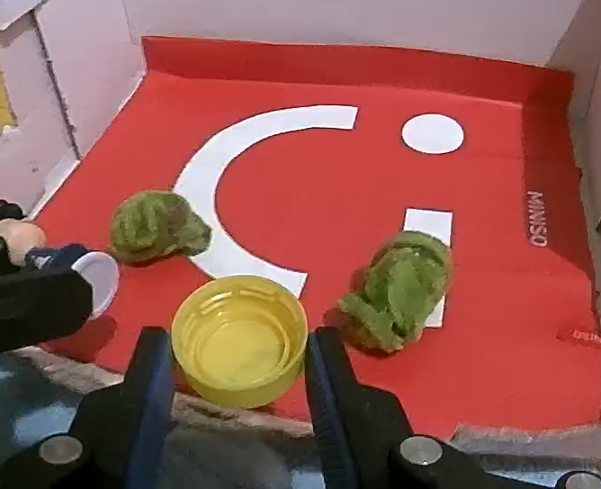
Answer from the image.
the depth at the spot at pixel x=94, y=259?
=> 15.1 cm
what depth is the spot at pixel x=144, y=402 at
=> 9.1 cm
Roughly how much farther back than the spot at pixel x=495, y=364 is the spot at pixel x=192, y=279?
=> 3.9 cm
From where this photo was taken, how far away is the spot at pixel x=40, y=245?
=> 16.8 cm
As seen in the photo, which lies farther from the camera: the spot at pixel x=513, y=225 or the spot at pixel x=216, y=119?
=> the spot at pixel x=216, y=119
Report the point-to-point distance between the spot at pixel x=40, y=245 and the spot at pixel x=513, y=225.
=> 18.8 cm
